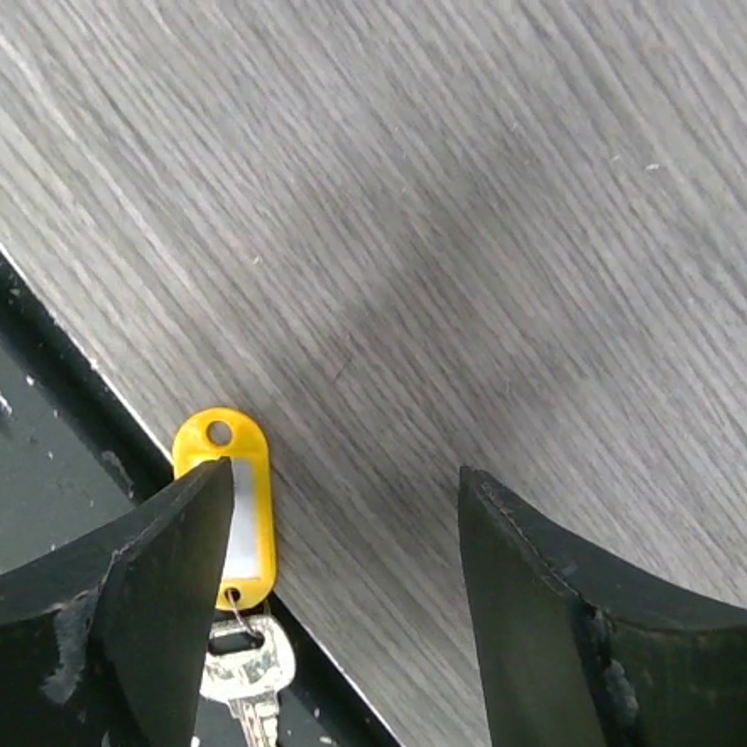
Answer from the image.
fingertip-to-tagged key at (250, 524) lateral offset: 2.1 cm to the left
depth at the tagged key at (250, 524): 15.2 cm
